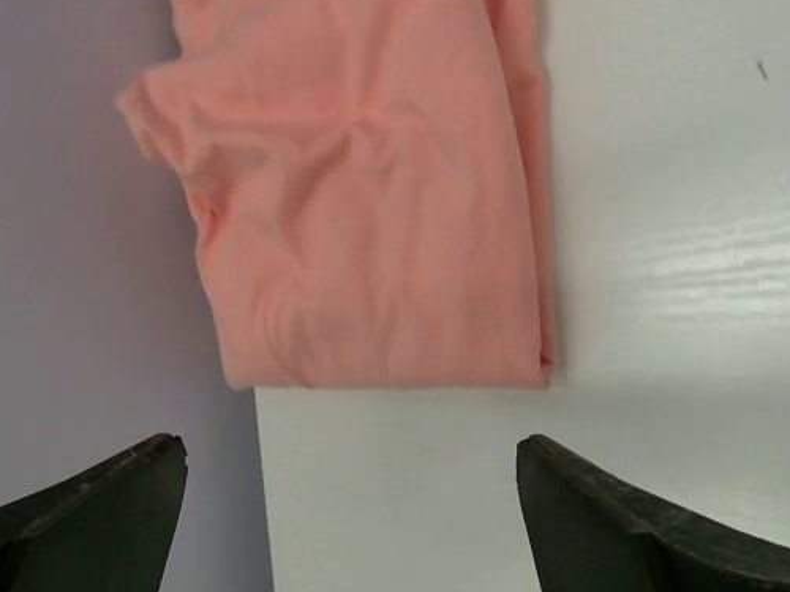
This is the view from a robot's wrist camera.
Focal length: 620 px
Query: Is the pointing axis of your fingers within 0.05 metres of the salmon-pink shirt at x=365, y=194?
Result: Yes.
Query: How far in front of the end effector tip, along its axis, is the salmon-pink shirt at x=365, y=194 (metres)? Round it. Leave out the unit.
Result: 0.15
